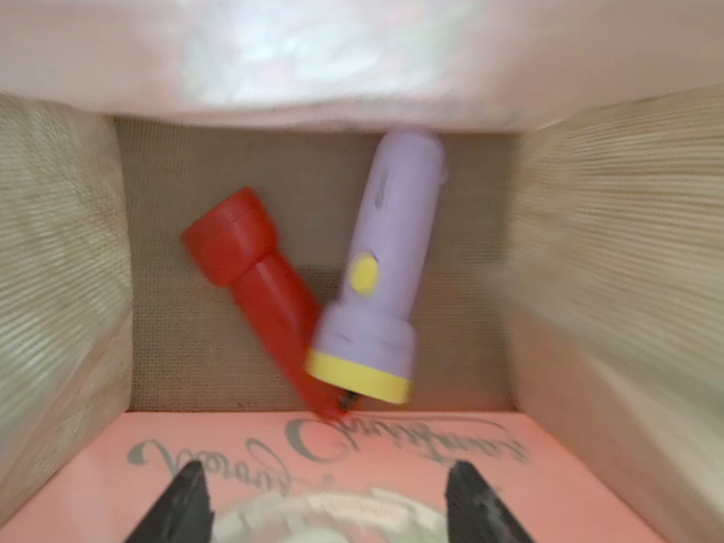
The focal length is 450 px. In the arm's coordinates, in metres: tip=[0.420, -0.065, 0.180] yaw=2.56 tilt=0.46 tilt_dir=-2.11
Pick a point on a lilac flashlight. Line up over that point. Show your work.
Lilac flashlight: at (363, 349)
Spot straight below the gripper: (331, 332)
Gap right in the picture ≈ 0.014 m
Gap up in the picture ≈ -0.005 m
Picture right, in the arm's axes = (cos(yaw), sin(yaw)) = (cos(2.56), sin(2.56)) = (-0.836, 0.549)
Picture up, in the arm's axes = (-sin(yaw), cos(yaw)) = (-0.549, -0.836)
Move = gap right · picture right + gap up · picture up = 0.014 · (-0.836, 0.549) + (-0.005) · (-0.549, -0.836) = (-0.009, 0.012) m
New position = tip + move = (0.420, -0.065) + (-0.009, 0.012) = (0.411, -0.053) m
Distance to move = √((-0.009)² + 0.012²) = 0.015 m
Lined up already (within 0.02 m)? 0.015 < 0.02, so yes
